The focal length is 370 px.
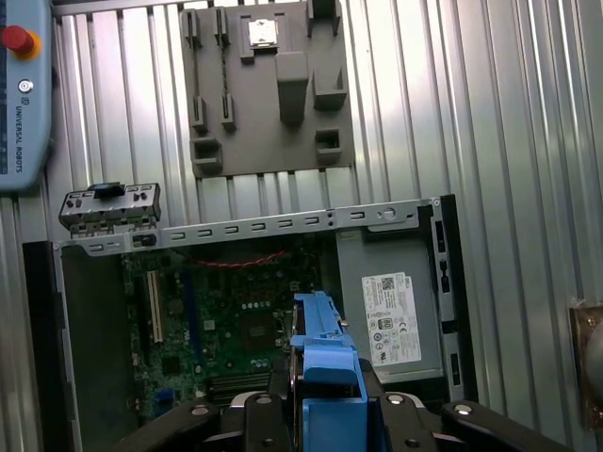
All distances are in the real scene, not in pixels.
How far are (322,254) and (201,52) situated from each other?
11.86 inches

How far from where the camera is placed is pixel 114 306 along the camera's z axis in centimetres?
42.2

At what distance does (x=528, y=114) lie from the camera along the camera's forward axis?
0.488 meters

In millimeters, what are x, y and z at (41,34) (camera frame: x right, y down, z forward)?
(-315, -239, 447)

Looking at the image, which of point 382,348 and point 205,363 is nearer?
point 382,348

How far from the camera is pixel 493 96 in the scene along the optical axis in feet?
1.600

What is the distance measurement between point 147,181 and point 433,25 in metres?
0.428

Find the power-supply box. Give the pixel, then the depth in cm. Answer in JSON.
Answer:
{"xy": [391, 312], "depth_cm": 32.0}

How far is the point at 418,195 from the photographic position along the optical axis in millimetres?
483

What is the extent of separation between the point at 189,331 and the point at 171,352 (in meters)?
0.036

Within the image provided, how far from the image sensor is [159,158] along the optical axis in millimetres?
481

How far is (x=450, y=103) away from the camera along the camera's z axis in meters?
0.487

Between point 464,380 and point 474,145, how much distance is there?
31.0cm

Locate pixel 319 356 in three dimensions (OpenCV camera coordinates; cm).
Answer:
(0.6, 4.1, 12.1)

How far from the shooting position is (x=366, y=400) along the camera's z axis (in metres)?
0.114

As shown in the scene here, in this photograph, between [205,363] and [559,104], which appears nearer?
[205,363]

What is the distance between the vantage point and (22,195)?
18.68 inches

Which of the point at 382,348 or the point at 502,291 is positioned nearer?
the point at 382,348
